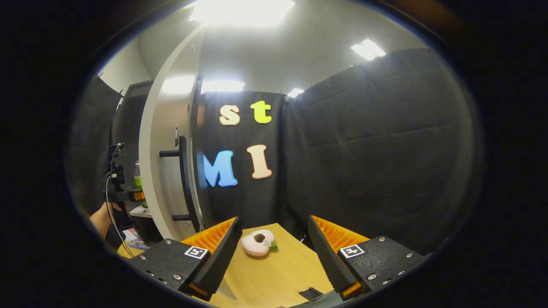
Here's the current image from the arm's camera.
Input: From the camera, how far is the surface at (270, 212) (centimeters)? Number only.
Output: 100.6
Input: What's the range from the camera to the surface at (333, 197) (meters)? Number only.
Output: 0.793
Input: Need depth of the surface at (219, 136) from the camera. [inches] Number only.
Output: 37.6
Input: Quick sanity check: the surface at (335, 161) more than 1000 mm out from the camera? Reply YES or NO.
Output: NO.
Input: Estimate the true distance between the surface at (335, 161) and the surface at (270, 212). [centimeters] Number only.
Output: 65.2
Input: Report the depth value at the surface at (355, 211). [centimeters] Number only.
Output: 64.7
